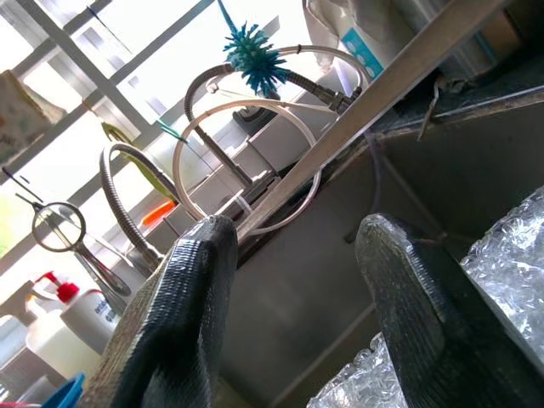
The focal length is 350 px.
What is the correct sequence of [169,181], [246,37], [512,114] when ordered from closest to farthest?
[512,114] < [246,37] < [169,181]

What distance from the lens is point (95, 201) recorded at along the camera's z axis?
58.6 cm

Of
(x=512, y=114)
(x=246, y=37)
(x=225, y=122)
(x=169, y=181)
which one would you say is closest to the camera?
(x=512, y=114)

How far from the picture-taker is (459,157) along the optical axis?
41.5 centimetres

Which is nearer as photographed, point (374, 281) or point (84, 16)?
point (374, 281)

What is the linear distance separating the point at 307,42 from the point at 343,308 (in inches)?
18.96

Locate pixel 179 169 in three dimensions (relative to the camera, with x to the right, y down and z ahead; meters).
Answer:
(-0.158, -0.058, 0.547)

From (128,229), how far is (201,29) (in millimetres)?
407

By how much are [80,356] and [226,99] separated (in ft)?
1.570

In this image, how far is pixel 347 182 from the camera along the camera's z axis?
567 millimetres

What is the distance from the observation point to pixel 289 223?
0.554 metres

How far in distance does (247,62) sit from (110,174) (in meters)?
0.219

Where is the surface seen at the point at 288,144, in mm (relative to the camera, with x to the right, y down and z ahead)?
(21, -107, 597)

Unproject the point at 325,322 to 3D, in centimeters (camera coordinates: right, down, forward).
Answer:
(8.4, 20.3, 58.1)

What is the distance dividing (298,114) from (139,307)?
0.580 metres

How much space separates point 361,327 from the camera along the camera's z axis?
1.865ft

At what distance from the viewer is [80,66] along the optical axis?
1.832ft

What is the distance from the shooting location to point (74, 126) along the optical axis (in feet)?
1.877

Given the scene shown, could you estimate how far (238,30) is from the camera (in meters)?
0.425

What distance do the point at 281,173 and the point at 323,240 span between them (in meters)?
0.137

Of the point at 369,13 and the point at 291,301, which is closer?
the point at 369,13

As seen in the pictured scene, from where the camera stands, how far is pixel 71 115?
1.862ft

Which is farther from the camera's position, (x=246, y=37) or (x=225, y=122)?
(x=225, y=122)
